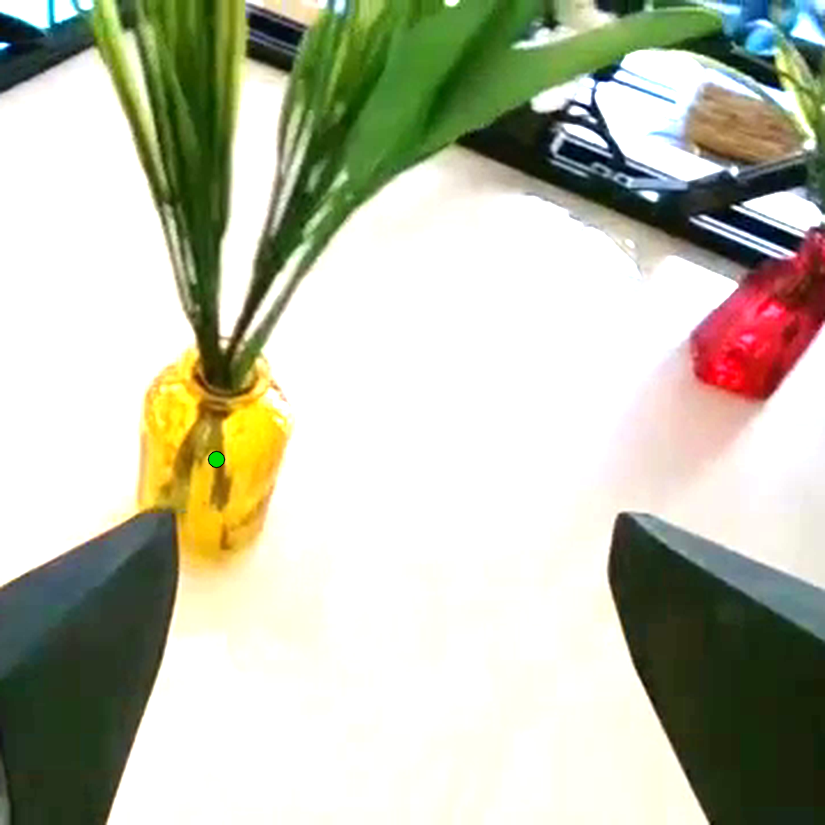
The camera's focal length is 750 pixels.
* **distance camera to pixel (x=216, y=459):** 30.0 cm.
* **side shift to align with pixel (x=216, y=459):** Left 4.7 cm.
